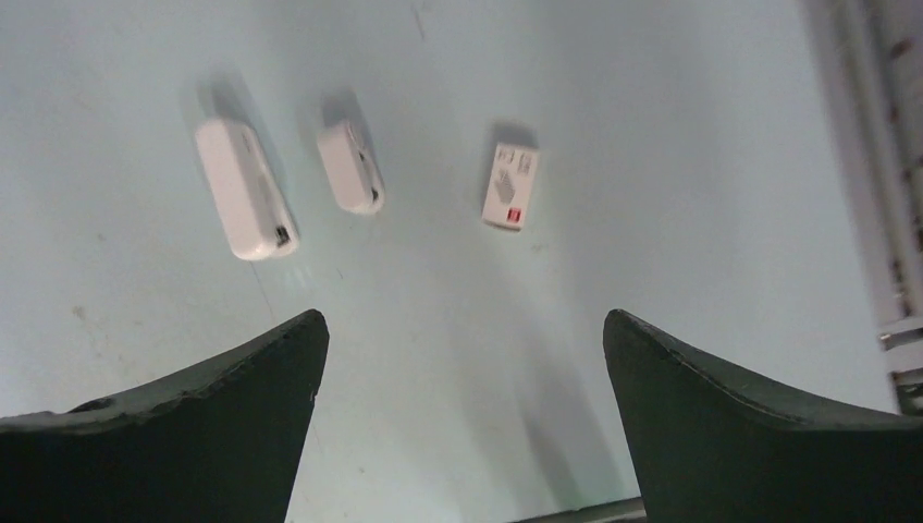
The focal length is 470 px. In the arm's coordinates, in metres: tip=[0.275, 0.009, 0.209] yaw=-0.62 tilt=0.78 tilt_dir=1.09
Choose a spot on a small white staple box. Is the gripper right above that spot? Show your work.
Small white staple box: at (514, 168)
Spot straight below the gripper: (506, 255)
Error right in the picture ≈ 0.007 m
Error up in the picture ≈ 0.063 m
Picture right, in the arm's axes = (cos(yaw), sin(yaw)) = (cos(-0.62), sin(-0.62)) = (0.814, -0.581)
Picture up, in the arm's axes = (-sin(yaw), cos(yaw)) = (0.581, 0.814)
Move = error right × picture right + error up × picture up = 0.007 × (0.814, -0.581) + 0.063 × (0.581, 0.814) = (0.042, 0.047) m
Target = tip + move = (0.275, 0.009) + (0.042, 0.047) = (0.317, 0.056) m
Length of the move = √(0.042² + 0.047²) = 0.063 m
Lined up (within 0.02 m)? 0.063 ≥ 0.02, so no
